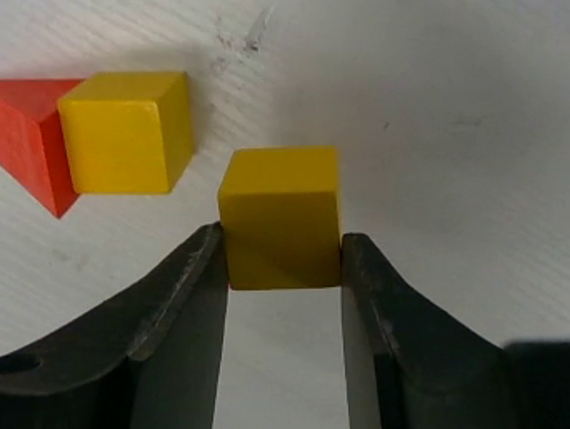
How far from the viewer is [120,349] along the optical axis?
0.271ft

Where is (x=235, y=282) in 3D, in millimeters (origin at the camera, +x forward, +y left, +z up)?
(150, 11, -15)

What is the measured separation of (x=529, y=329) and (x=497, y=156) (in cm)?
6.0

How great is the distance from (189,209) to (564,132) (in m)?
0.106

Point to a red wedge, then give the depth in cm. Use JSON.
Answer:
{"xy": [25, 139], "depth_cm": 16.0}

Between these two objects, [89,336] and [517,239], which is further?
[517,239]

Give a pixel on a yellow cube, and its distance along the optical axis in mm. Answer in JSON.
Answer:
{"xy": [279, 214], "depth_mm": 142}

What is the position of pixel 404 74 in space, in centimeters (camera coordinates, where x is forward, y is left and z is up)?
(16.6, -3.1, 3.6)

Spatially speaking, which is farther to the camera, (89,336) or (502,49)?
(502,49)

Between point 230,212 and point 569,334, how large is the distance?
0.390ft

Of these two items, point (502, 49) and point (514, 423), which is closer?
point (514, 423)

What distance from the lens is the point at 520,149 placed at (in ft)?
0.564

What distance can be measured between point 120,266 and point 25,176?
1.80 inches

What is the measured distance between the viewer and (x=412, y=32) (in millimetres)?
160

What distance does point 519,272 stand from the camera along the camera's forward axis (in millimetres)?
190

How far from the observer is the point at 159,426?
76mm

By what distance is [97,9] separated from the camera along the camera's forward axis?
0.166 metres

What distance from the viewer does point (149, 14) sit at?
0.165m

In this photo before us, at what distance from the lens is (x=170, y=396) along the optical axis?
0.078 metres
